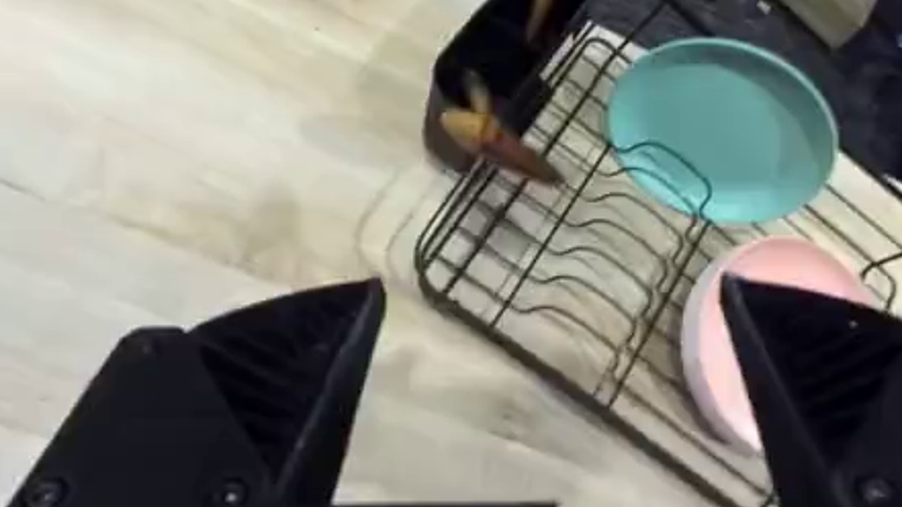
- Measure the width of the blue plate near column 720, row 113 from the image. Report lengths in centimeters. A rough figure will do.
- 17 cm
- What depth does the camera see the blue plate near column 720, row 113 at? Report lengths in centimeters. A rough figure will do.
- 58 cm
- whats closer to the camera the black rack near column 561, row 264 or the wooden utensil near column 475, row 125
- the wooden utensil
